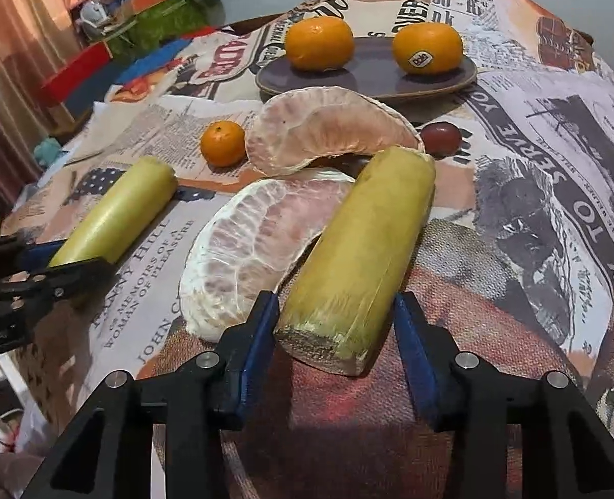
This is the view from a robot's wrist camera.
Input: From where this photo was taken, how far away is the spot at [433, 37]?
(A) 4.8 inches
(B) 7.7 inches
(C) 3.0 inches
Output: (B)
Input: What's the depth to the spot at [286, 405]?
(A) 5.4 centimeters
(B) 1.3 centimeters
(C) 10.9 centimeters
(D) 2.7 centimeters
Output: (C)
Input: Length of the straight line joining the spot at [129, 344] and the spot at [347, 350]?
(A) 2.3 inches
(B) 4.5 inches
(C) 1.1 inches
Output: (B)
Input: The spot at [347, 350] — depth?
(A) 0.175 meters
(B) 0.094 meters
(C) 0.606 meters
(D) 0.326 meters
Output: (B)
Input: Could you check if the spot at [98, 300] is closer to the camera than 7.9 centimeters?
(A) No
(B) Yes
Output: (A)
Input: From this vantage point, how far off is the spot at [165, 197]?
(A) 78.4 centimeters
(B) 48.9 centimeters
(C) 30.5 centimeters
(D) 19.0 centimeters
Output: (D)
